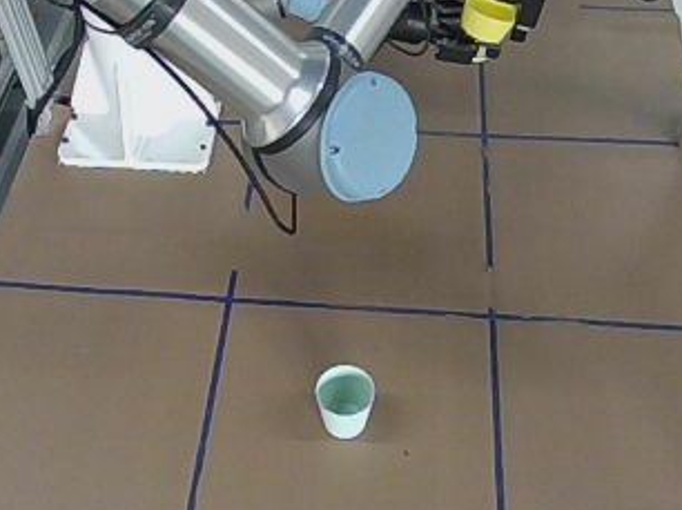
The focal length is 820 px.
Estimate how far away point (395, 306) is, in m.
1.251
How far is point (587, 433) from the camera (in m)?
1.127
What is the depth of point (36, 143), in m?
1.448
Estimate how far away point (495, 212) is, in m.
1.361
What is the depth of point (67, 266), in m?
1.296
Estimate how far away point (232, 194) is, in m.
1.380
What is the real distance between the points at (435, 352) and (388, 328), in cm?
8.0
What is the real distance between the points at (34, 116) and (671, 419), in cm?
116.4
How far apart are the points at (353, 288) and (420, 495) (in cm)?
35.2
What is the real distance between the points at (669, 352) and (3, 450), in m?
0.948
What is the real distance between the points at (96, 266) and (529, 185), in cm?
72.7
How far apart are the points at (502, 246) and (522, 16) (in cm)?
36.7
